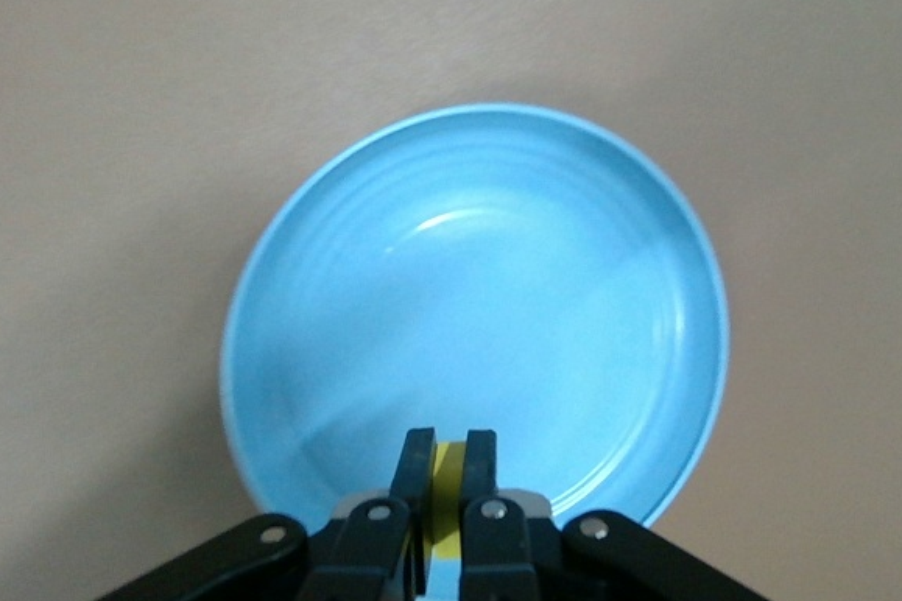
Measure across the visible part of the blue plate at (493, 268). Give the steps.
True size ~ 19.0 cm
Edges: (227, 321), (725, 308)
Apparent size = sqrt((725 - 227)**2 + (321 - 308)**2) = 498 px
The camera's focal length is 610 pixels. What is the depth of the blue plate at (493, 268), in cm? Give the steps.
Depth = focal length * true size / apparent size = 610 * 19.0 / 498 = 23.3 cm
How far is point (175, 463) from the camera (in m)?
0.228
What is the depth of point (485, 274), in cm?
24.5
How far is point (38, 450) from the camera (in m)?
0.217
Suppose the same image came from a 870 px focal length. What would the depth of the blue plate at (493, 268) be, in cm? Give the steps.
Depth = focal length * true size / apparent size = 870 * 19.0 / 498 = 33.2 cm
